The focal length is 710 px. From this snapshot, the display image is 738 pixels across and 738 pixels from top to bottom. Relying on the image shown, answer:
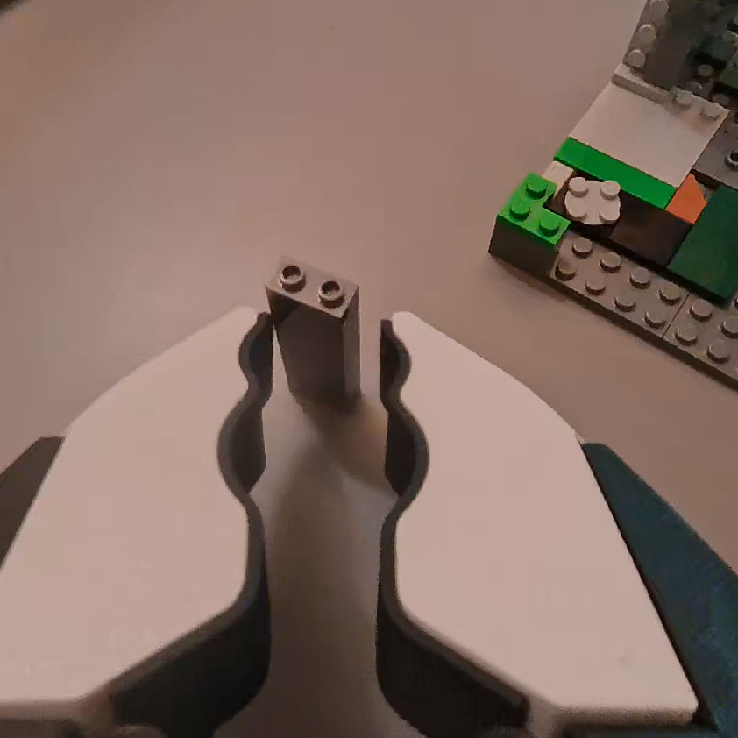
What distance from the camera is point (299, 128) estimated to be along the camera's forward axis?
0.208m

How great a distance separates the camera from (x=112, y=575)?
7.3 centimetres

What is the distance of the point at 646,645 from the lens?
7.0cm

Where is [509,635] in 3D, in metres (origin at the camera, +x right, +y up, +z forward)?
(0.013, -0.026, 0.070)

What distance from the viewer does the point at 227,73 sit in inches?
8.52

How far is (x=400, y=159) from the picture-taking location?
0.667 feet

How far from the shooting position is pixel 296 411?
17.1 cm

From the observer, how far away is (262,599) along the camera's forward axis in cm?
7.5

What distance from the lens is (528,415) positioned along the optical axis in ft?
0.330

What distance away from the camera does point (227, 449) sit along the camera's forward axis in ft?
0.304
